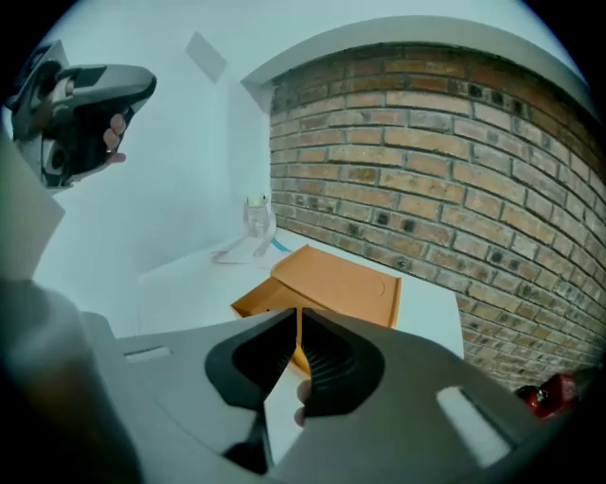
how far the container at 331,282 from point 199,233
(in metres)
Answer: around 0.494 m
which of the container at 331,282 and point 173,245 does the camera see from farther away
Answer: point 173,245
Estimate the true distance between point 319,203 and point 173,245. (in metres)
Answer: around 0.546 m
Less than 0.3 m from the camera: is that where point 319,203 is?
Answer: no
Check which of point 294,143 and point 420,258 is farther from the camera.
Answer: point 294,143
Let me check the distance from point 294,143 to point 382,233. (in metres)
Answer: around 0.465 m
